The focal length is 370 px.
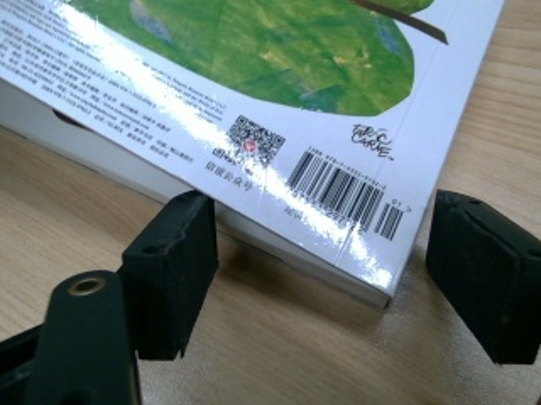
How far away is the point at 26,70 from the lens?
0.349 ft

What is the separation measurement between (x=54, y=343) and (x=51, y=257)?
0.247ft

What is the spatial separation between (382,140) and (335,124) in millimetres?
15

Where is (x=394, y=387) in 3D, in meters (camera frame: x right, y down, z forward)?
(0.032, 0.047, 0.091)

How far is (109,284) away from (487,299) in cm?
6.9

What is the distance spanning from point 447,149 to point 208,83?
73 millimetres

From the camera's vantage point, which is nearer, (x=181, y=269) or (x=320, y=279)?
(x=181, y=269)

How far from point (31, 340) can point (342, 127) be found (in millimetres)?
88

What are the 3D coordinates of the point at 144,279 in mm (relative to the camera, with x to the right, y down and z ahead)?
(-22, 14, 67)

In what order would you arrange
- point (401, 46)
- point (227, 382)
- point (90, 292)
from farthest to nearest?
point (401, 46)
point (227, 382)
point (90, 292)

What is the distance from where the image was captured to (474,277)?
0.071 m

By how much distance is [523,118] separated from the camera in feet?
0.413

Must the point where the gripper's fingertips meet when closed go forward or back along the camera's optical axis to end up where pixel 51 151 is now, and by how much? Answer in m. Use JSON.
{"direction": "forward", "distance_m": 0.029}

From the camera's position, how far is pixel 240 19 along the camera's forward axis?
11.8 centimetres

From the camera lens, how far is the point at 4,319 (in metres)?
0.111

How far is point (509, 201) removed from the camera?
111 millimetres

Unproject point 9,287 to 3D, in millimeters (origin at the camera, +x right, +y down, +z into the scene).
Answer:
(-79, 26, 116)

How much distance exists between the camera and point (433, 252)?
0.285 feet

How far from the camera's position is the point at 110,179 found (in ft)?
0.432

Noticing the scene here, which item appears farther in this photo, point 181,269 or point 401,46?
point 401,46

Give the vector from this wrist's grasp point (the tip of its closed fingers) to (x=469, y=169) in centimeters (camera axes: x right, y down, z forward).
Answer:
(5.1, -1.7, 0.7)

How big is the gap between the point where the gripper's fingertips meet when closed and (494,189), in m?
0.058

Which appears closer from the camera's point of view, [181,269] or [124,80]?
[181,269]

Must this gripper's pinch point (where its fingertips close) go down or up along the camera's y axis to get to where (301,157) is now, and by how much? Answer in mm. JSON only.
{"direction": "up", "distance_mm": 19}

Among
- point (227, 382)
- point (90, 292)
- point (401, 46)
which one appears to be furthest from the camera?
point (401, 46)

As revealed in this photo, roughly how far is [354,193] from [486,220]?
0.035 meters

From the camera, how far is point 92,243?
12.0 cm
